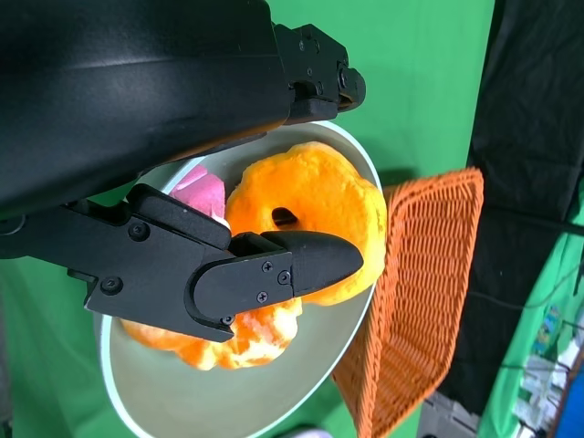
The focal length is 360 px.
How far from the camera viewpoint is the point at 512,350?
0.93 metres

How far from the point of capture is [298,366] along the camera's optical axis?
0.27 meters

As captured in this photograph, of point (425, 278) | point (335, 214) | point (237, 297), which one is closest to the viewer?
point (237, 297)

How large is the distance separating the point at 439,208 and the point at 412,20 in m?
0.22

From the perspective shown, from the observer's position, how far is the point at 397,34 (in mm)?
383

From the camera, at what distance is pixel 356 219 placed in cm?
19.5

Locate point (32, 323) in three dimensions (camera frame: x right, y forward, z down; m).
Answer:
(-0.167, 0.222, 0.065)

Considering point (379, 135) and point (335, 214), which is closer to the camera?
point (335, 214)

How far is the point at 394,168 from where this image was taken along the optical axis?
442 mm

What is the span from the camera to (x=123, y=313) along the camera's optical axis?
0.303ft

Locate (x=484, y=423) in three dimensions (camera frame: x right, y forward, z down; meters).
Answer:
(0.535, 1.014, 0.588)

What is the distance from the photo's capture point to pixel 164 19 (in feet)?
0.24

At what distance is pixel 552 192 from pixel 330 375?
69.0 cm

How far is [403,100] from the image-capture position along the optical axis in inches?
16.63

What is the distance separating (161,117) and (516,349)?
1104 mm

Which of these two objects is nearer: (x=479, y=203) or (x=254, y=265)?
(x=254, y=265)

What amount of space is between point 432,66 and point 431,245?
227 millimetres

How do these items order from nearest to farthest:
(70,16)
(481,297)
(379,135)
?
1. (70,16)
2. (379,135)
3. (481,297)

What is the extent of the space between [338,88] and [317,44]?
0.02 metres

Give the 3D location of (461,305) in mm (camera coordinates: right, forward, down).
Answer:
(214, 465, 112)

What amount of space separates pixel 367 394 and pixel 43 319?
0.29 meters

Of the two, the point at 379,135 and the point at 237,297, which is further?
the point at 379,135

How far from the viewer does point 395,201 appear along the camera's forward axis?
0.994 ft
